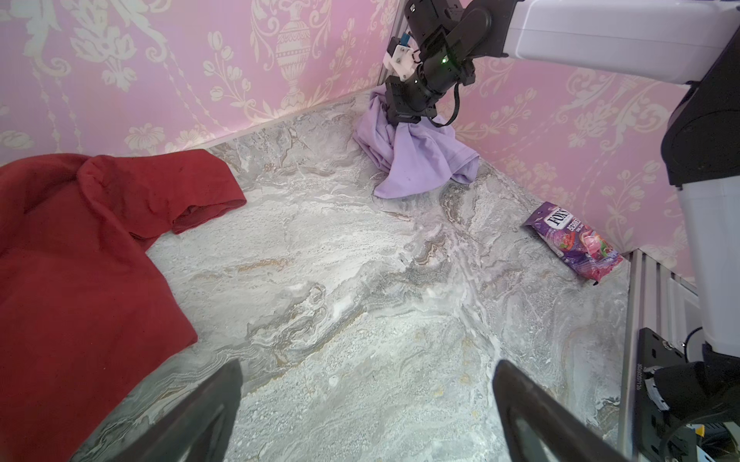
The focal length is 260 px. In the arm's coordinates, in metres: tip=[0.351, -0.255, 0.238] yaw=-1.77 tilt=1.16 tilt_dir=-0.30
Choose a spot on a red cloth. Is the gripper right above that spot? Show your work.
Red cloth: pixel (93, 323)
Where the gripper would land: (314, 426)
Gap right in the picture ≈ -0.196 m
Gap up in the picture ≈ 0.059 m
Picture right, in the arm's axes = (cos(yaw), sin(yaw)) = (cos(-1.77), sin(-1.77)) = (-0.198, -0.980)
Picture up, in the arm's axes = (-sin(yaw), cos(yaw)) = (0.980, -0.198)
Move = gap right × picture right + gap up × picture up = -0.196 × (-0.198, -0.980) + 0.059 × (0.980, -0.198) = (0.097, 0.180) m
Goal = tip + move = (0.351, -0.255) + (0.097, 0.180) = (0.448, -0.075) m
Distance to move = √(0.097² + 0.180²) = 0.204 m
Lined up (within 0.02 m)? 0.204 ≥ 0.02, so no
